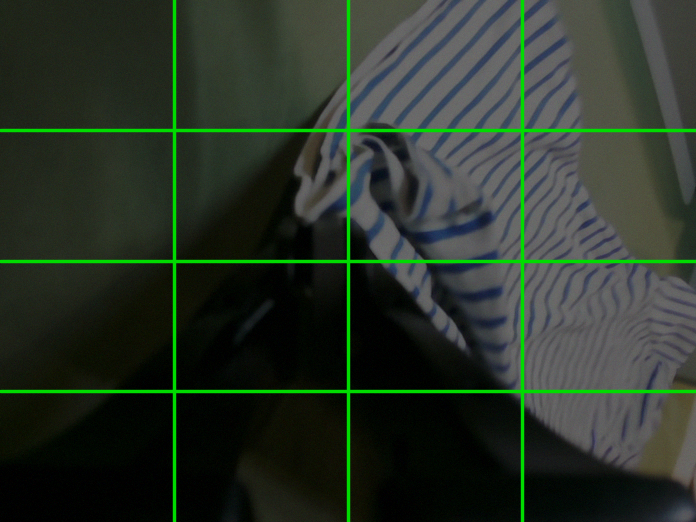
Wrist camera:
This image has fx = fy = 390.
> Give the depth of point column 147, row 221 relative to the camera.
7.2 inches
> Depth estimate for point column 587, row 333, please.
17.4 inches
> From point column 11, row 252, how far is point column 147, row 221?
2.2 inches
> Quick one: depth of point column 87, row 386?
6.6 inches
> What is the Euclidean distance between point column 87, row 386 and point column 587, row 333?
18.2 inches
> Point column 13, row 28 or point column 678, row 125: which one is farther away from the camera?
point column 678, row 125
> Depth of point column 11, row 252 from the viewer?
5.9 inches
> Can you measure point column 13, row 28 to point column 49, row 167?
2.2 inches
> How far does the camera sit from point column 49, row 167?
6.2 inches
